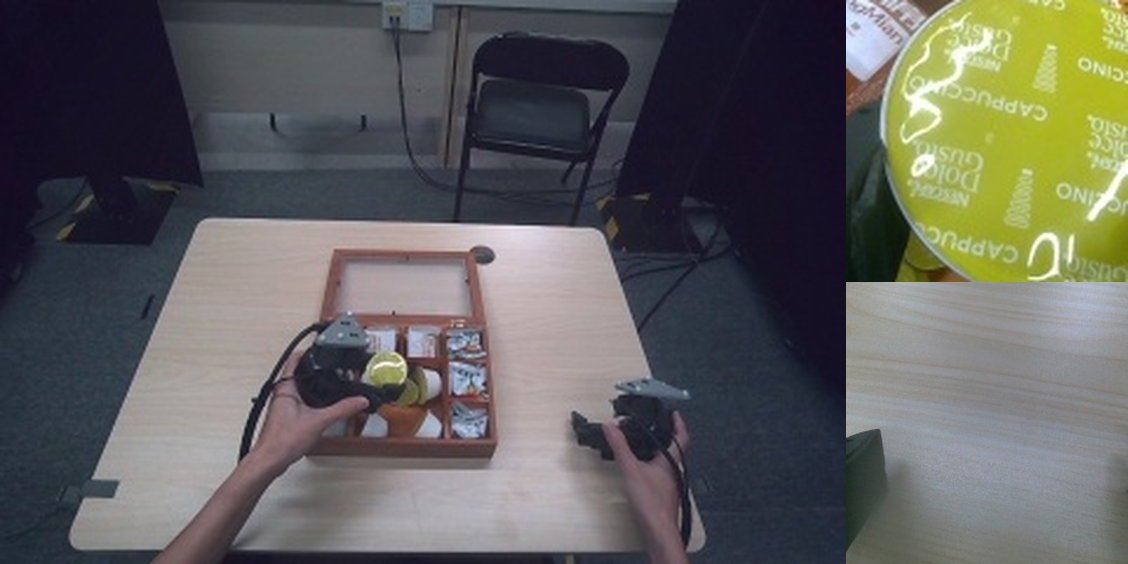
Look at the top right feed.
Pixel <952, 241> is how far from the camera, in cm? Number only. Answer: 8
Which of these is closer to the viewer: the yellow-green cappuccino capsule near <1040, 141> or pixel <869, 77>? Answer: yellow-green cappuccino capsule near <1040, 141>
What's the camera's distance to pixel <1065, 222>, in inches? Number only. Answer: 3
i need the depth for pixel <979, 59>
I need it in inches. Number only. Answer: 4
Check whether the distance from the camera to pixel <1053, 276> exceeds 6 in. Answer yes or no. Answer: No.
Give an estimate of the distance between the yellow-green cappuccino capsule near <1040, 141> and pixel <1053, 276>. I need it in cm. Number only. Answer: 2
